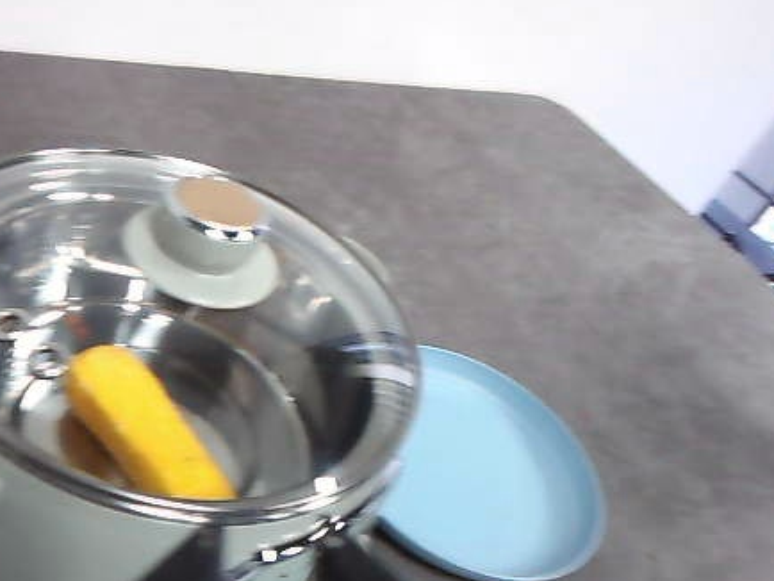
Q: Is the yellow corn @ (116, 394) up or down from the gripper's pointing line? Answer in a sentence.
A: The gripper should go down.
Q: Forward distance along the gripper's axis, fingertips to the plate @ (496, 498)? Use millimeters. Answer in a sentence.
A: That'd be 367 mm.
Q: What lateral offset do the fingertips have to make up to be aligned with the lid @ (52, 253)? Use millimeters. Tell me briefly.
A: Estimate: 109 mm to the left.
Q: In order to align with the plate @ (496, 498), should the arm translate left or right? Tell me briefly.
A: Going by the photo, right.
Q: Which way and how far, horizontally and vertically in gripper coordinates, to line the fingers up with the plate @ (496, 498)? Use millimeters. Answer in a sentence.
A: Go 152 mm to the right and 194 mm down.
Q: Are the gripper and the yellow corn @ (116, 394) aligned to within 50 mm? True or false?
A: false
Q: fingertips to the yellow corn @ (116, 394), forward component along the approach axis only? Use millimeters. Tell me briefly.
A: 254 mm more.
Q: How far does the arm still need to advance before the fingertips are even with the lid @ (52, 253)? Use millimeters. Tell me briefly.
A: About 288 mm.
